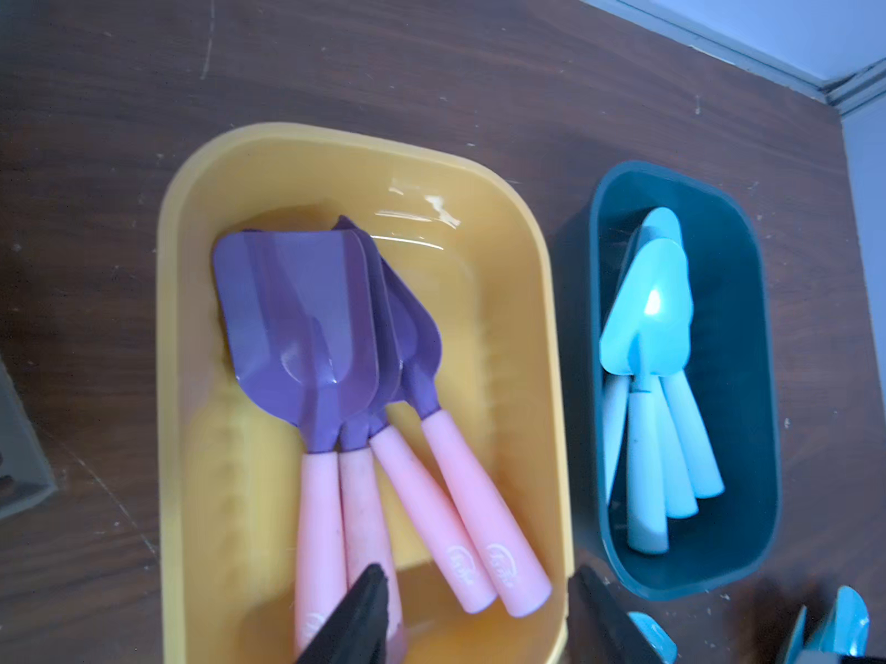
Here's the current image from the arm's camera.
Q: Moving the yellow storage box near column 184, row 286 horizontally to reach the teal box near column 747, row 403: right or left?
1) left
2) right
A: 2
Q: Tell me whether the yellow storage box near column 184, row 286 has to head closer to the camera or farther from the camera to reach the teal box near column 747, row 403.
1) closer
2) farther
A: 2
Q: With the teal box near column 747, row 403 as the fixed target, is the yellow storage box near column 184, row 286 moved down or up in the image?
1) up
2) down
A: 2
